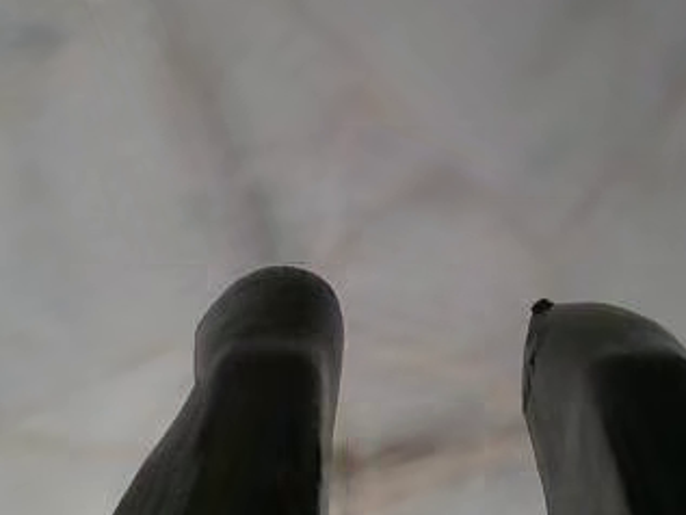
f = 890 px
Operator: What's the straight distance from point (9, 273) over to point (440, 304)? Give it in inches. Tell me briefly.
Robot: Somewhere around 15.0 inches.
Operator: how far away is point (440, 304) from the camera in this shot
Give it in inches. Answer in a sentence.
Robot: The camera is 26.3 inches from point (440, 304).
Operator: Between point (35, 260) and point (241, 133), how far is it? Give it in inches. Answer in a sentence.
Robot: The distance is about 8.5 inches.
